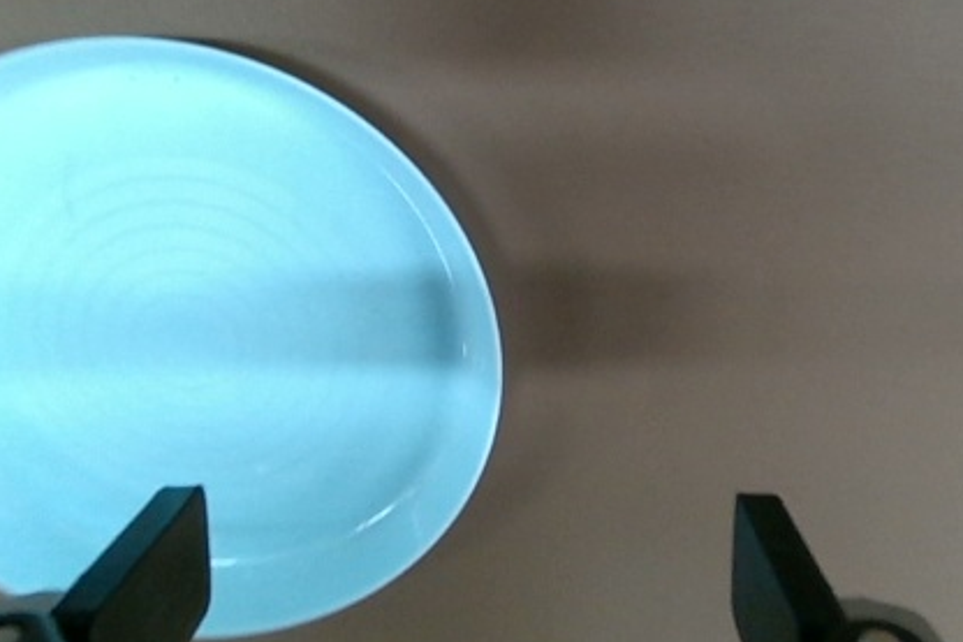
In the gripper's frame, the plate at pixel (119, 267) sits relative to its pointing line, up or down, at 2.6 cm up.
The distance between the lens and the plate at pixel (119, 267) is 25.5 cm.
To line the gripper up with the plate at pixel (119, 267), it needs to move 10.8 cm to the left.
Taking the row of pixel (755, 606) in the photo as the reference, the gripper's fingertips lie above it.
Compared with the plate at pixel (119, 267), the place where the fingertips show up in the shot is lower.
